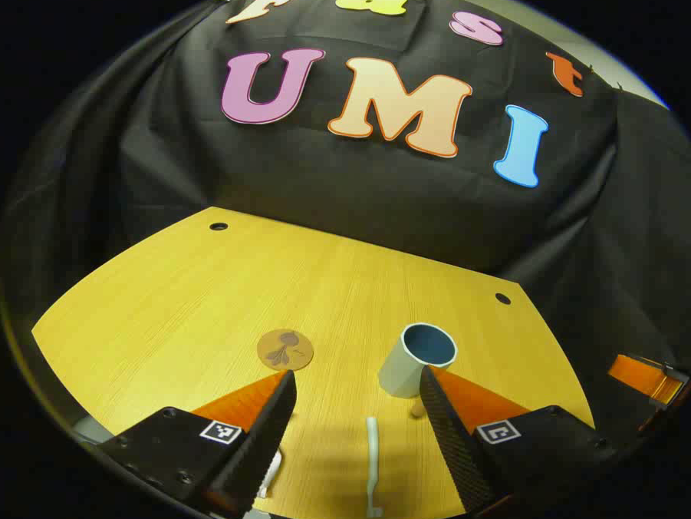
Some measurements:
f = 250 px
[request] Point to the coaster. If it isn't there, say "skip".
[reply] (284, 349)
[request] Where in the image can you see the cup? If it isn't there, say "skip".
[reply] (417, 361)
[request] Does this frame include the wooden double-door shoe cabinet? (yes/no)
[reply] No.
